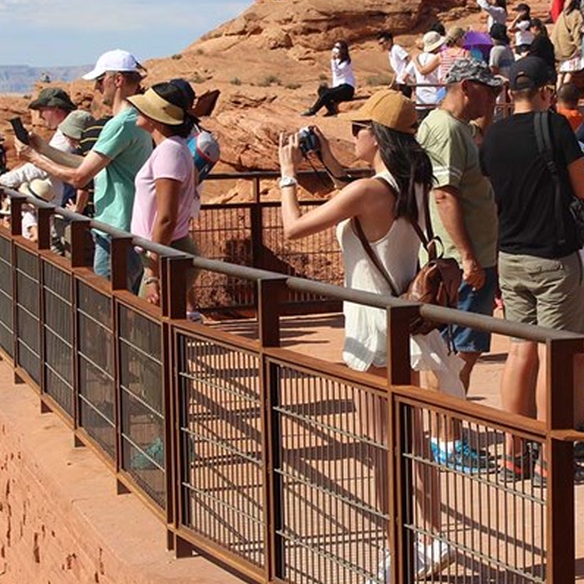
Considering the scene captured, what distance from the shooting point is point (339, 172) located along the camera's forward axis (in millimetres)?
6654

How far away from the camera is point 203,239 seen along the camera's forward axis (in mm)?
14248

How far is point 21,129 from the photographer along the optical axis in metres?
9.06

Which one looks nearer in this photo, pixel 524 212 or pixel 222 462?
pixel 222 462

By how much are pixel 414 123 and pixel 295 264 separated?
28.6 ft

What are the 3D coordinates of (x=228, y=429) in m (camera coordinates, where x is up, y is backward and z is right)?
(-0.53, -6.13, -0.24)

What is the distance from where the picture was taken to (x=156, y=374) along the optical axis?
687 cm

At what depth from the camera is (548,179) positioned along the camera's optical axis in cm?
730

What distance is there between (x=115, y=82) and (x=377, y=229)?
339cm

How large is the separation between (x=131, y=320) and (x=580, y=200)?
7.06 feet

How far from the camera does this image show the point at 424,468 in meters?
4.92

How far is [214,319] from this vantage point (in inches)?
527

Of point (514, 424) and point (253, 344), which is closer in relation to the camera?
point (514, 424)

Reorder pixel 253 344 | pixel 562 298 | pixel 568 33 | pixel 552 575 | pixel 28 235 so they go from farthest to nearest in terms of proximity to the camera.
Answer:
pixel 568 33
pixel 28 235
pixel 562 298
pixel 253 344
pixel 552 575

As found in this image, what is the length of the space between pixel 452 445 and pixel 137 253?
3.81 m

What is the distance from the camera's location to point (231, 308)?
13419 mm

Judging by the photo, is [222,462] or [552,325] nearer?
[222,462]

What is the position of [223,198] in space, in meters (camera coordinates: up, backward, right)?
(1.04, -17.78, -0.76)

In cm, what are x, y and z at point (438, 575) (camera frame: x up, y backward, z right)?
(-86, -482, 44)

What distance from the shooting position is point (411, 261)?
6133mm

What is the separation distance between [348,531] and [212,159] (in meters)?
5.84

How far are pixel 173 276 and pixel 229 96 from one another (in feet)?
68.4

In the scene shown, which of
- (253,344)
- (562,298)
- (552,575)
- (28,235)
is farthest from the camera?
(28,235)
